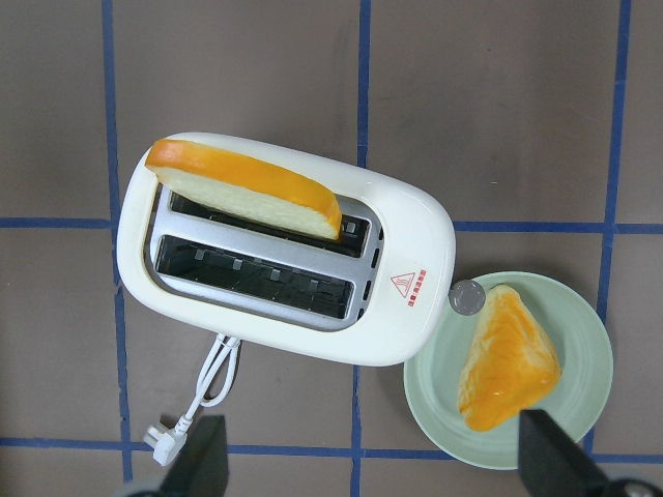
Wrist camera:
> What depth would a depth sensor at the camera report for the small grey knob at (466, 294)?
A: 60 centimetres B: 33 centimetres C: 18 centimetres D: 10 centimetres
B
> how much to move the arm left or right and up or down so it lines up with the small grey knob at (466, 294)
A: 8 centimetres right and 1 centimetre up B: 8 centimetres left and 1 centimetre up
A
